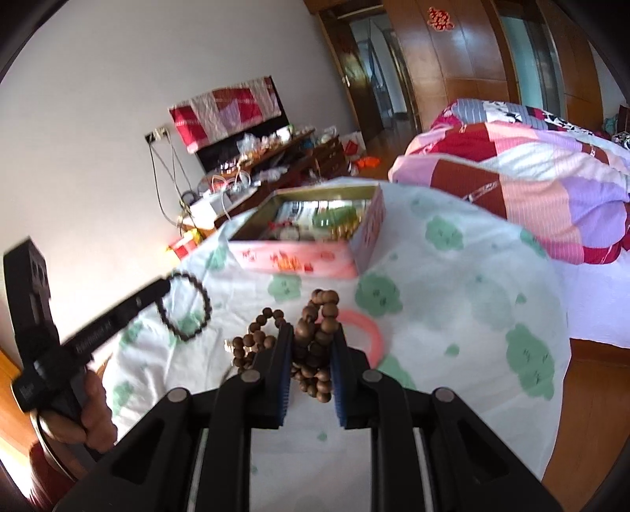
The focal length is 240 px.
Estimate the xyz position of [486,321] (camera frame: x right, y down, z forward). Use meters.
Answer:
(0.153, 0.045, 0.161)

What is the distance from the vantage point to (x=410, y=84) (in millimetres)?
2059

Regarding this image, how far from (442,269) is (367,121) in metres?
3.450

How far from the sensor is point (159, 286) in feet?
0.604

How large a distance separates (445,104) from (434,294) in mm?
3014

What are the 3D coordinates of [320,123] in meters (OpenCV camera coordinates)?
(0.145, -1.561, 2.246)

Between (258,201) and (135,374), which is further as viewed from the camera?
(258,201)

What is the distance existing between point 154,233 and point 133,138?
670 millimetres

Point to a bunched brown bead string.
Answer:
(315, 339)

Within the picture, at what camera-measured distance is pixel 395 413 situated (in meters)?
0.059

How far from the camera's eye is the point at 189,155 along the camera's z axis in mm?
1380

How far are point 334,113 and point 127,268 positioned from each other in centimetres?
260.2

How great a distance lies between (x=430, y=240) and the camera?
264mm

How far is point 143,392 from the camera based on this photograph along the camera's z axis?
0.216m

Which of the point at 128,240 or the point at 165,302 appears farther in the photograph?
the point at 128,240

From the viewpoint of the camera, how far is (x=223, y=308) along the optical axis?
302 millimetres

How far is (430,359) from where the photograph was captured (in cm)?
16.4
